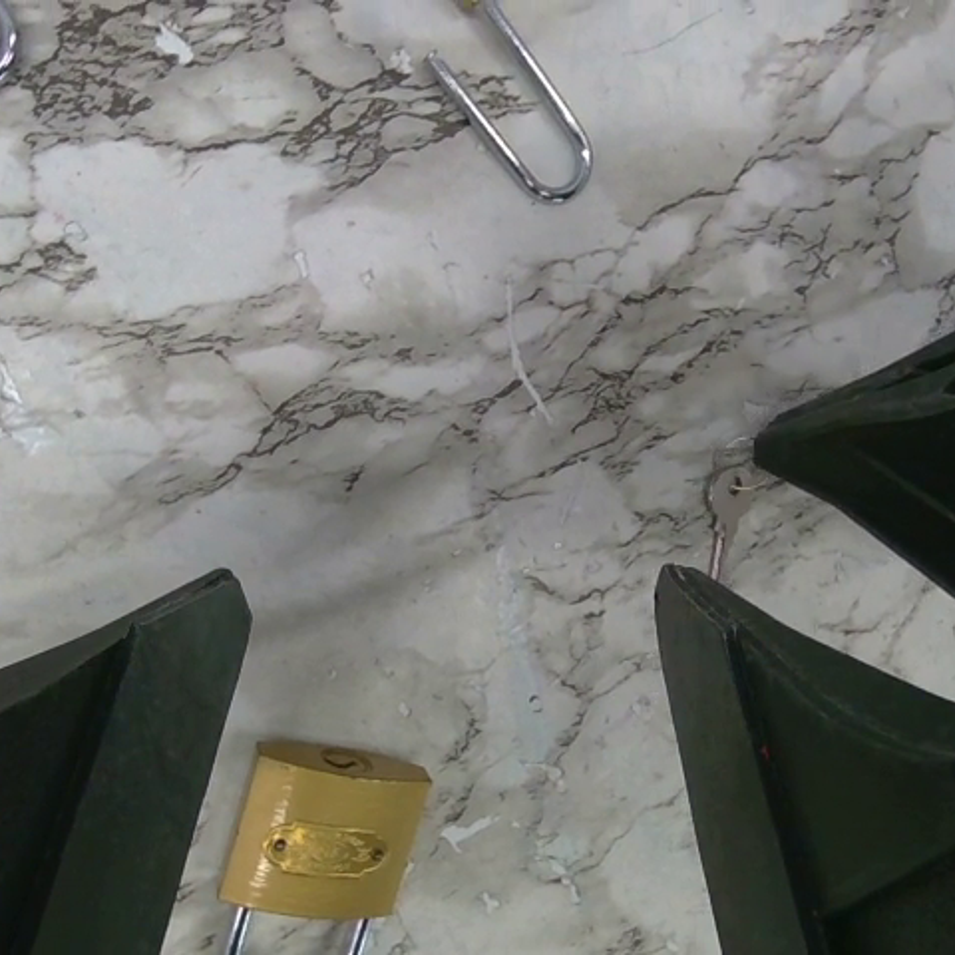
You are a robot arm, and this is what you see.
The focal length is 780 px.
Q: In the image, to move the small silver key to the brass padlock, is the direction down or up?
A: down
Q: To get the brass padlock over to the small silver key, would it have to go right or left in the image?
A: right
